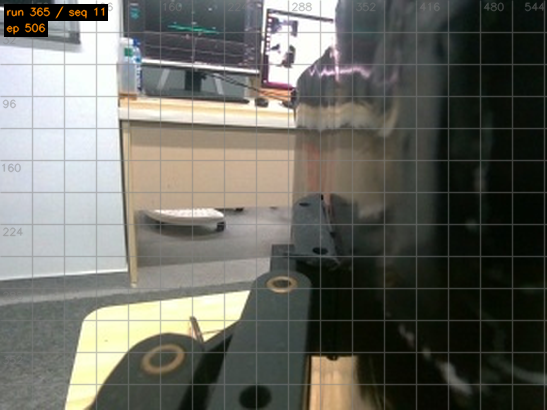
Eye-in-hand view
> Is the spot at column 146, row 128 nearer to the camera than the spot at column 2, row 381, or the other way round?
the spot at column 2, row 381
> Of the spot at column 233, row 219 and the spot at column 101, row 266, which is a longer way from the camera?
the spot at column 233, row 219
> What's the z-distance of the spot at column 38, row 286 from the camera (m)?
1.43 m
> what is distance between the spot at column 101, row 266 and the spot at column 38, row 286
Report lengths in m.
0.22 m
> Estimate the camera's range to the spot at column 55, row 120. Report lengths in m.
1.28 m
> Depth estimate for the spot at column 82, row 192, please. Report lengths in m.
1.38 m
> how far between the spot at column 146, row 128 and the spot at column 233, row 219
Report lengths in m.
0.99 m
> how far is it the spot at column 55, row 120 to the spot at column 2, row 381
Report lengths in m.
0.80 m
